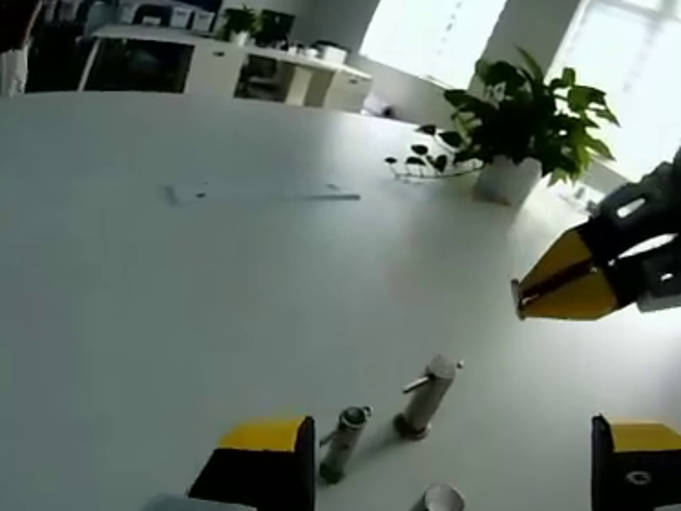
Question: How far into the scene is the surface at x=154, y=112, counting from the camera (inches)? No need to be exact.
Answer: 28

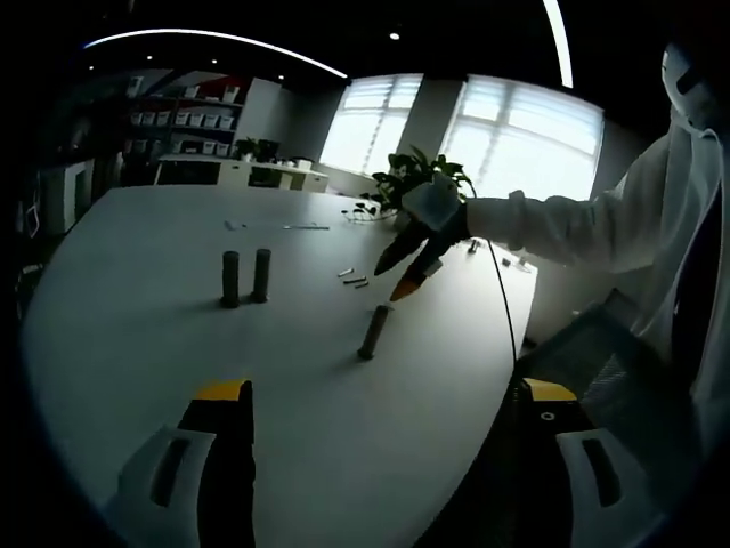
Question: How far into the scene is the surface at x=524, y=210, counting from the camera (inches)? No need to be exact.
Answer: 12

